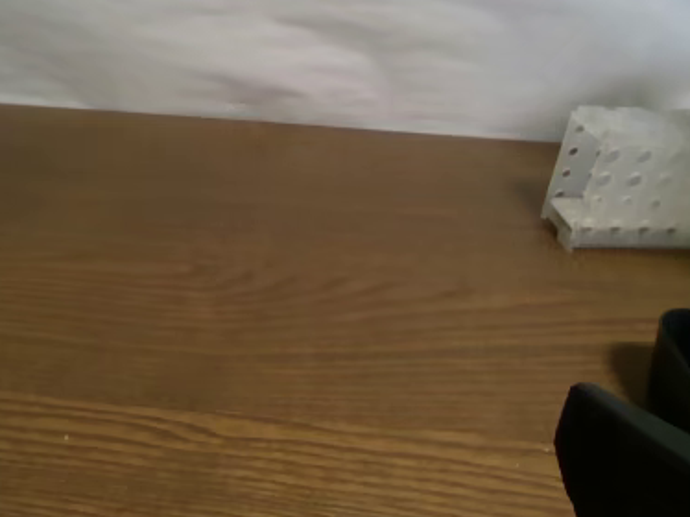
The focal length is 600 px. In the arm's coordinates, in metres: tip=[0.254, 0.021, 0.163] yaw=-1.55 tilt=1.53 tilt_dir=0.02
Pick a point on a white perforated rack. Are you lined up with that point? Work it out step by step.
White perforated rack: pixel (687, 178)
Where the gripper would land if lowered straight down: below the picture
Gap right in the picture ≈ 0.285 m
Gap up in the picture ≈ 0.328 m
Picture right, in the arm's axes = (cos(yaw), sin(yaw)) = (cos(-1.55), sin(-1.55)) = (0.021, -1.000)
Picture up, in the arm's axes = (-sin(yaw), cos(yaw)) = (1.000, 0.021)
Move = gap right × picture right + gap up × picture up = 0.285 × (0.021, -1.000) + 0.328 × (1.000, 0.021) = (0.334, -0.278) m
Target = tip + move = (0.254, 0.021) + (0.334, -0.278) = (0.588, -0.257) m
Length of the move = √(0.334² + (-0.278)²) = 0.435 m
Lined up (within 0.02 m)? 0.435 ≥ 0.02, so no
